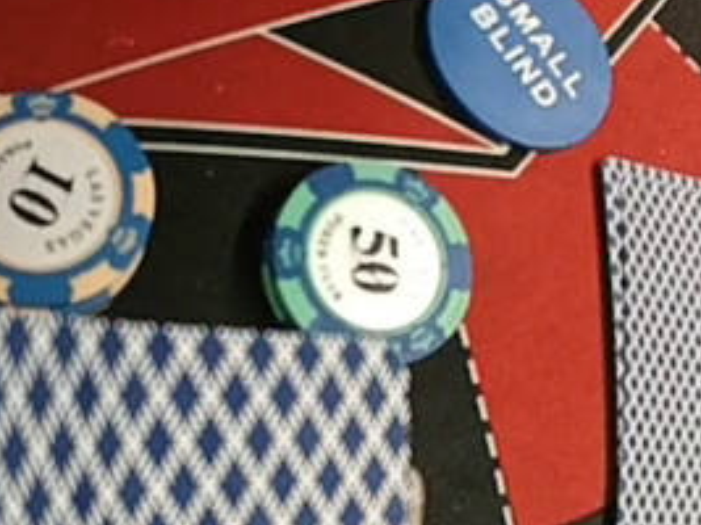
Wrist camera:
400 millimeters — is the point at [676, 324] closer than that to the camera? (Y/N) Y
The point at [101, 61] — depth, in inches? 6.6 inches
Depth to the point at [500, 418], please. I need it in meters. 0.177 meters
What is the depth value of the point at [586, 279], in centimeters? 19.2 centimeters
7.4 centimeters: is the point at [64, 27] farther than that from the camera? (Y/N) Y
